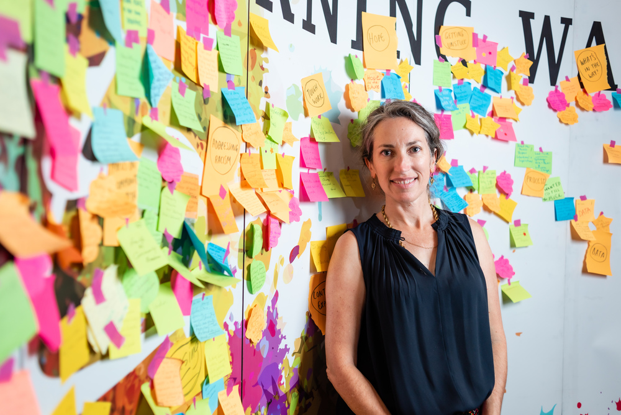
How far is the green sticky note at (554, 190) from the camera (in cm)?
165.8
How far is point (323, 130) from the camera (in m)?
1.242
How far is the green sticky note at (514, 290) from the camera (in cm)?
160.5
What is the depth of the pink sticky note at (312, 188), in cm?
121.3
